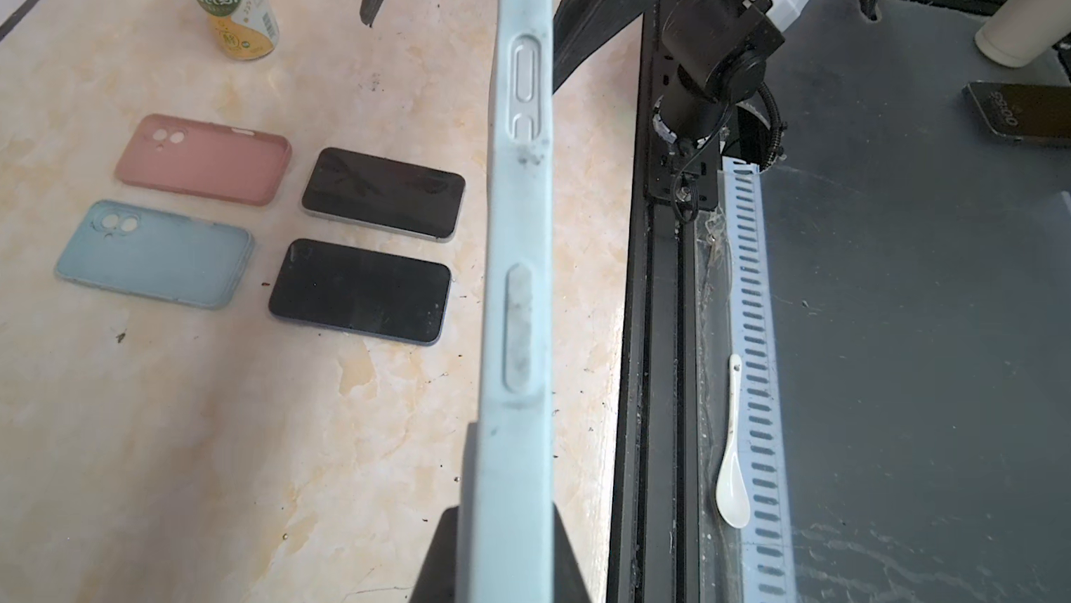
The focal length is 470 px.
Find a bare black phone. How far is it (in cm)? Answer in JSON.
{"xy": [347, 289], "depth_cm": 40.7}
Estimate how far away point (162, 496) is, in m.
0.338
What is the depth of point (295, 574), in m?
0.323
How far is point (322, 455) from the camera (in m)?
0.357
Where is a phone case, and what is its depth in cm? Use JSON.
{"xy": [136, 251], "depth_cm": 41.6}
